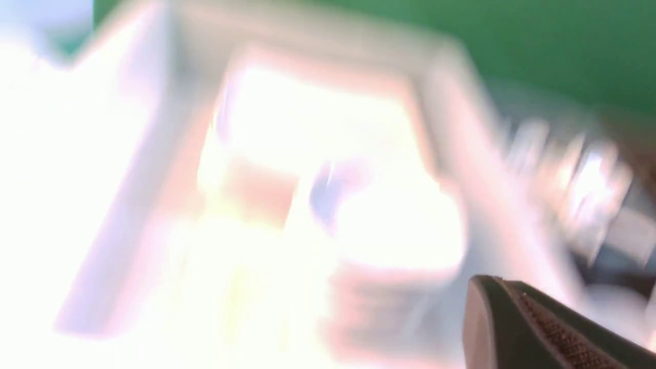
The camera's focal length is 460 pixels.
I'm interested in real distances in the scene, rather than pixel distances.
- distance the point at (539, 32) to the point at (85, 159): 552 millimeters
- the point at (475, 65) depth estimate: 640 millimeters
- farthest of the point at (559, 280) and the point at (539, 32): the point at (539, 32)
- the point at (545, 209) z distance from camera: 530 millimeters
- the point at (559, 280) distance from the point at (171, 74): 485 millimeters
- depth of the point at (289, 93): 548 millimeters
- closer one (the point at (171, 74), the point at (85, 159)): the point at (85, 159)
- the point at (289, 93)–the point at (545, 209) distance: 324 millimeters
